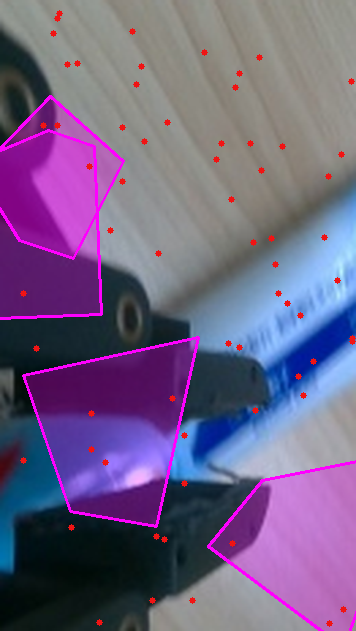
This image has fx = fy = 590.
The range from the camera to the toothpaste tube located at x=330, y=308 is 16 cm.
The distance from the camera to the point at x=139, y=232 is 16 cm.
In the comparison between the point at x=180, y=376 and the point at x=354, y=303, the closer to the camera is the point at x=180, y=376.
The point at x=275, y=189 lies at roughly 18 cm from the camera.
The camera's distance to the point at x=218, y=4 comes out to 17 cm.
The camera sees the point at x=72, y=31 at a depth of 16 cm.
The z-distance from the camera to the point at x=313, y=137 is 19 cm.
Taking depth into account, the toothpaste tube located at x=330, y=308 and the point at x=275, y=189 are 4 cm apart.
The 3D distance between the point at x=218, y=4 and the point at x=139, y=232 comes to 7 cm.
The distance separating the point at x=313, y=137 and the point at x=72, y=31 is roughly 7 cm.
